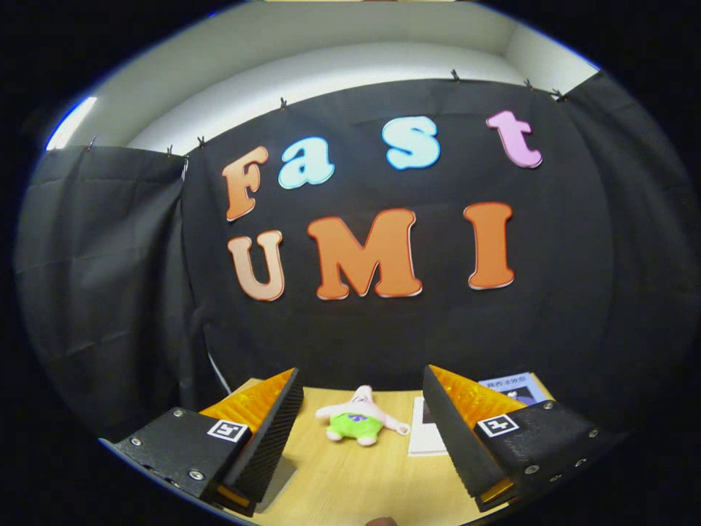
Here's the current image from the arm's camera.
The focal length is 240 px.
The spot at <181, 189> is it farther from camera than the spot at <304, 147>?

Yep

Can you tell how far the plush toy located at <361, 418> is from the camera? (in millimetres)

474

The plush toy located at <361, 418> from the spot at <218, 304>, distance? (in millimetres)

929

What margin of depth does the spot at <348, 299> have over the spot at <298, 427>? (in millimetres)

296

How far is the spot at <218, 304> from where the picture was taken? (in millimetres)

1061

